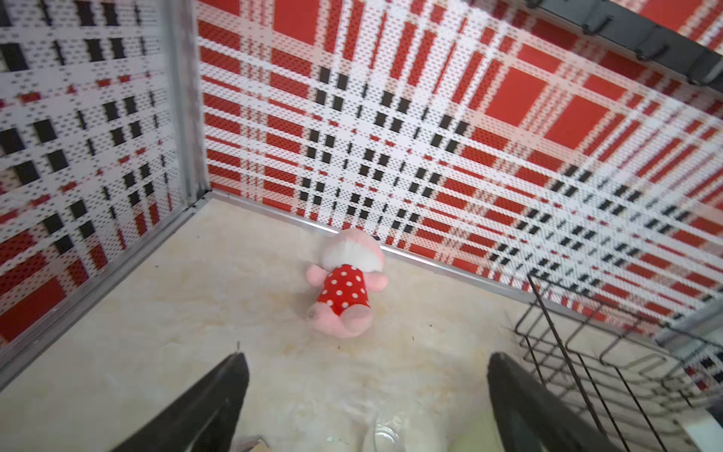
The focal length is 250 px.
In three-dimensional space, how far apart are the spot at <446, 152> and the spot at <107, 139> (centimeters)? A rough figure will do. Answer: about 52 centimeters
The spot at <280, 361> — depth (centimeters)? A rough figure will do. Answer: about 34 centimeters
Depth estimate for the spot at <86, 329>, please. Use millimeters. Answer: about 299 millimeters
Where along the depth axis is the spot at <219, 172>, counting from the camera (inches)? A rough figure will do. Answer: about 21 inches
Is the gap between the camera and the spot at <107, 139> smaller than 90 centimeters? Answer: yes
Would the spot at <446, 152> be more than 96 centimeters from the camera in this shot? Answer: no
